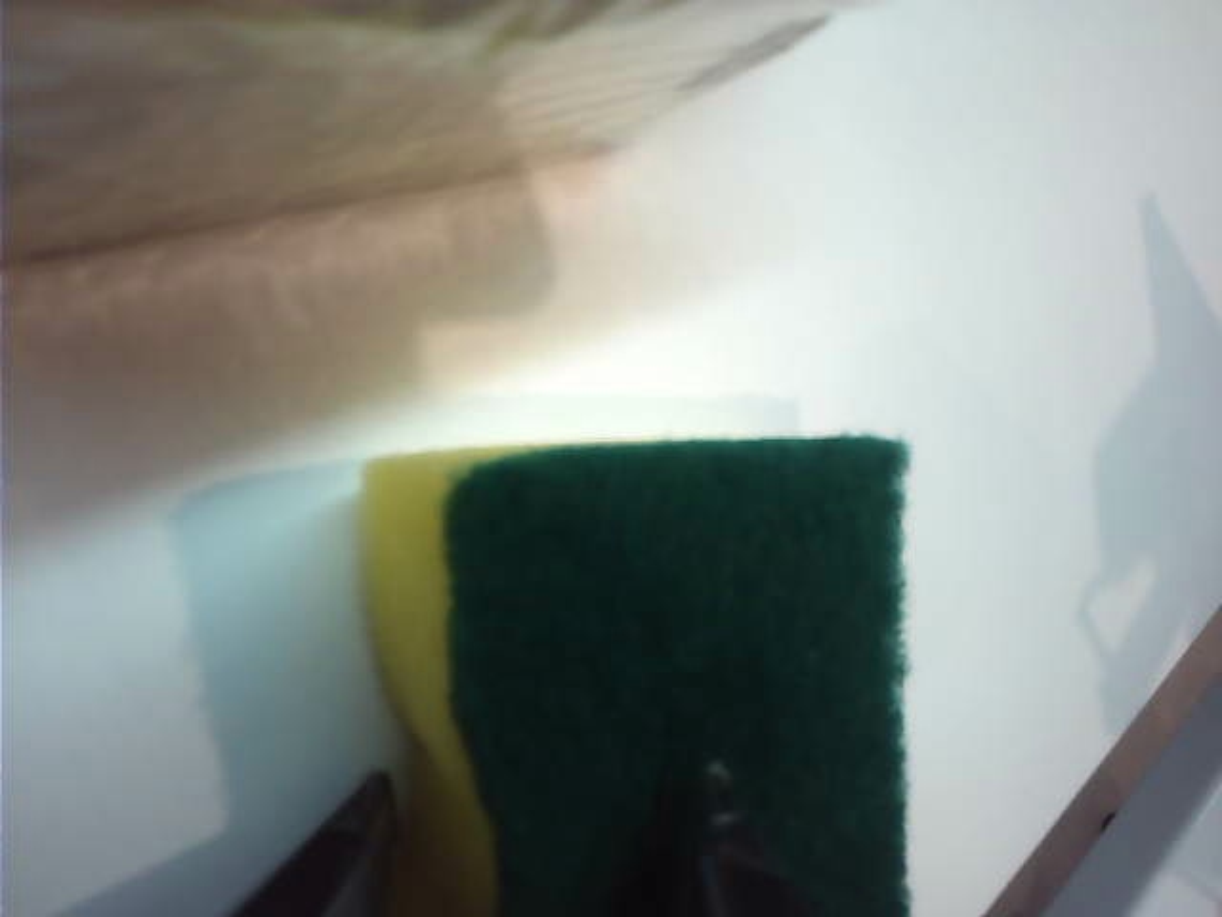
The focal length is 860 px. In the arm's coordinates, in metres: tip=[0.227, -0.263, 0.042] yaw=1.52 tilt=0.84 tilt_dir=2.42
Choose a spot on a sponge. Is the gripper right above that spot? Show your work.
Sponge: pixel (671, 648)
Spot straight below the gripper: (542, 808)
Offset right in the picture ~ 0.007 m
Offset up in the picture ~ 0.017 m
Picture right, in the arm's axes = (cos(yaw), sin(yaw)) = (cos(1.52), sin(1.52)) = (0.051, 0.999)
Picture up, in the arm's axes = (-sin(yaw), cos(yaw)) = (-0.999, 0.051)
Move = offset right * picture right + offset up * picture up = 0.007 * (0.051, 0.999) + 0.017 * (-0.999, 0.051) = (-0.017, 0.008) m
Target = tip + move = (0.227, -0.263) + (-0.017, 0.008) = (0.210, -0.255) m
Distance to move = sqrt((-0.017)**2 + 0.008**2) = 0.019 m
Lined up (within 0.02 m)? 0.019 < 0.02, so yes
